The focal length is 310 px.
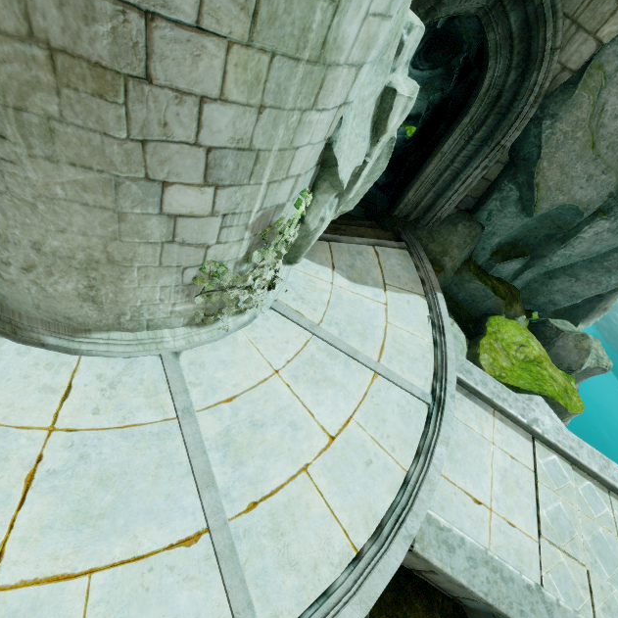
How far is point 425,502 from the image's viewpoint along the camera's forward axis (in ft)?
16.0

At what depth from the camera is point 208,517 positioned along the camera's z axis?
385 centimetres

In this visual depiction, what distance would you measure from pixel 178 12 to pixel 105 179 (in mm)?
1375

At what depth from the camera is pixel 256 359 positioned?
5.32 m

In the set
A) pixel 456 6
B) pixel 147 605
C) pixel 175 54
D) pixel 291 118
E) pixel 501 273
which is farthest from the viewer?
pixel 501 273

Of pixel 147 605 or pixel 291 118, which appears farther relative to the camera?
pixel 147 605

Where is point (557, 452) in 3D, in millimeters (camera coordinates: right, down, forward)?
(5473, 3169, 6899)

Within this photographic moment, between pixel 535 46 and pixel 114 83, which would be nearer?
pixel 114 83

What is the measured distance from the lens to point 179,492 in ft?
12.8

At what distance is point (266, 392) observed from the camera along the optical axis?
508 cm

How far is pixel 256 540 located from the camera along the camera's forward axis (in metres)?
3.94

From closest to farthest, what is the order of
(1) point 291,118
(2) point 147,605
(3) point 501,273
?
(1) point 291,118 → (2) point 147,605 → (3) point 501,273

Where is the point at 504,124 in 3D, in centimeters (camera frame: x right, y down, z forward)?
(438, -411, 697)

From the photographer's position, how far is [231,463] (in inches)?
169

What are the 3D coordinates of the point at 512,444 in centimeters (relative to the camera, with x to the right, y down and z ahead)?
(431, 286, 663)

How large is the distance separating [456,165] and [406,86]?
4352 millimetres

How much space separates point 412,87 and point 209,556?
6.71 m

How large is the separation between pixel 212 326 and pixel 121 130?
10.7 ft

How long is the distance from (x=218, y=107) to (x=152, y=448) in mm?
3962

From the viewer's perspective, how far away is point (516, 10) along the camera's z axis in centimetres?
564

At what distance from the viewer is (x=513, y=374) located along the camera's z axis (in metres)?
8.53

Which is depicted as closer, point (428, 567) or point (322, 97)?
point (322, 97)

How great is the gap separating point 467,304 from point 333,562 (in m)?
8.05
